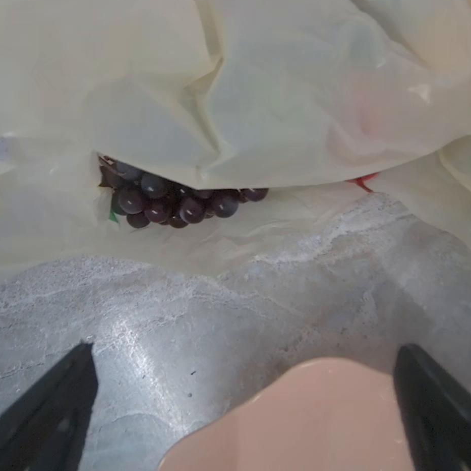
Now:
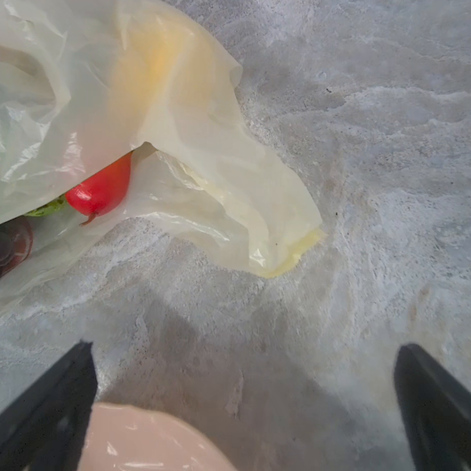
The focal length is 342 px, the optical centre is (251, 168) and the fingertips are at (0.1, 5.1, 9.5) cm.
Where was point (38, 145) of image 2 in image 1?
[424, 109]
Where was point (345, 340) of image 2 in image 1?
out of view
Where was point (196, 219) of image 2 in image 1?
[452, 210]
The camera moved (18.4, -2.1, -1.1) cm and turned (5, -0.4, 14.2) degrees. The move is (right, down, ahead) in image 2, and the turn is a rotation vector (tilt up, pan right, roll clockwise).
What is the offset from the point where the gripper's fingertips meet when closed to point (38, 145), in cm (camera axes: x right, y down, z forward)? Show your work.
In image 1: (424, 109)
Lens distortion: small
Corrected for the turn = (424, 109) rotated by (-5, 0.4, -14.2) degrees = (408, 99)
Disparity in x = 408 - 38 = 370 px
Pixels from centre = 408 - 251 = 157 px
Depth = (focal length * move right - pixels from centre * move ahead) / disparity = (342 * 18.4 - 157 * (-1.1)) / 370 = (6292.8 - (-172.7)) / 370 = 6465.5 / 370 = 17.5 cm
Right of the camera = (x - centre x) * depth / focal length = (38 - 251) * 17.5 / 342 = -10.9 cm
Down from the camera = (y - centre y) * depth / focal length = (145 - 168) * 17.5 / 342 = -1.2 cm
Offset = (right, down, depth) - fingertips = (-10.9, -1.2, 17.5) - (0.1, 5.1, 9.5) = (-11.0, -6.3, 8.0) cm
Would closing now pinch that exact spot? no
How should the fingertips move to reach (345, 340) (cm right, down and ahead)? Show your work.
In image 1: out of view, so can't triangulate
Depth by eye ≈ 21.0 cm
Right of the camera ≈ 5.8 cm
Down from the camera ≈ 9.9 cm
Offset = (right, down, depth) - fingertips = (5.8, 9.9, 21.0) - (0.1, 5.1, 9.5) = (5.7, 4.8, 11.5) cm
Would closing now pinch that exact spot? no
